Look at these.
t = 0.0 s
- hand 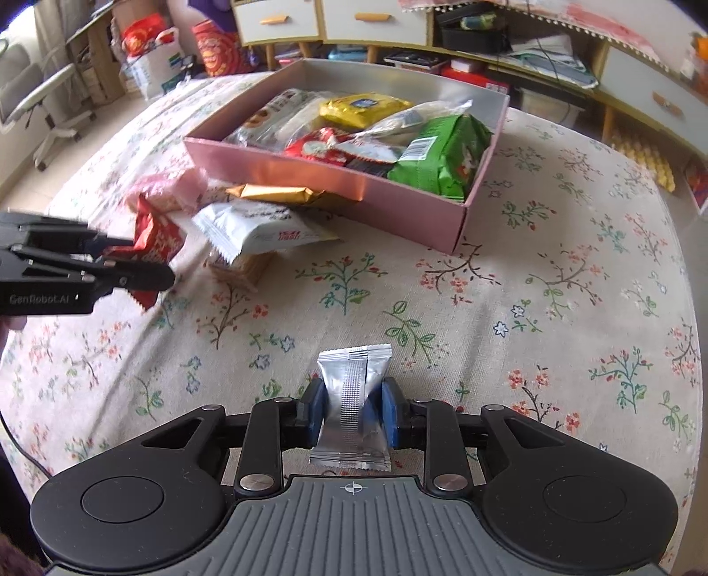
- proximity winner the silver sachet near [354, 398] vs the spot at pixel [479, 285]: The silver sachet near [354, 398]
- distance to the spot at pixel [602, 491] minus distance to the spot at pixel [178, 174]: -0.199 m
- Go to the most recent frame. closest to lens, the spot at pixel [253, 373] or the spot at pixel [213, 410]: The spot at pixel [213, 410]
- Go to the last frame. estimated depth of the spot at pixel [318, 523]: 0.047 m
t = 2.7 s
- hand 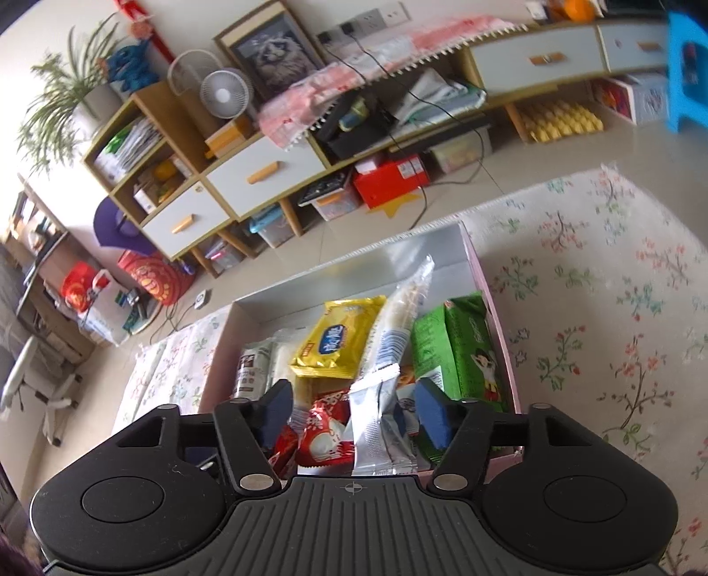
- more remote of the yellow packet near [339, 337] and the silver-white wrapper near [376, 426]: The yellow packet
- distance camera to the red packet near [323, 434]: 0.208 m
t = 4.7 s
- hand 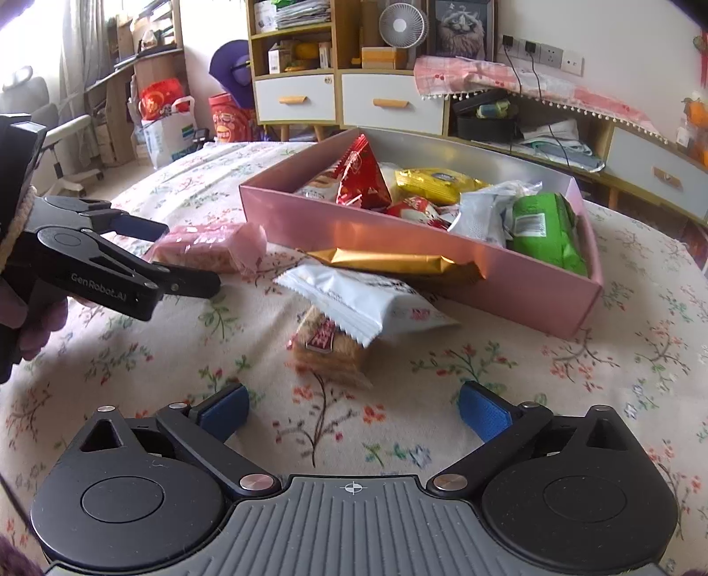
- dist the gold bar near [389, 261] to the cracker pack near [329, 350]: 0.056 m
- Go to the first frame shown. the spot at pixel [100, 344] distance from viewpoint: 0.195 m
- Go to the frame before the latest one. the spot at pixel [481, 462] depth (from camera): 0.062 m
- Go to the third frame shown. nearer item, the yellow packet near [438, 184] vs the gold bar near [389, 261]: The gold bar
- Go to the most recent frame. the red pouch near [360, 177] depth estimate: 0.214 m
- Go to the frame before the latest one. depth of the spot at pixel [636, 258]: 0.200 m
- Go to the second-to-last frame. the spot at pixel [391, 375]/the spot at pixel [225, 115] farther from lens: The spot at pixel [225, 115]
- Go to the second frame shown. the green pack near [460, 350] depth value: 0.183 m
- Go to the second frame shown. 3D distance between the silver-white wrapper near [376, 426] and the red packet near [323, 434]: 0.050 m
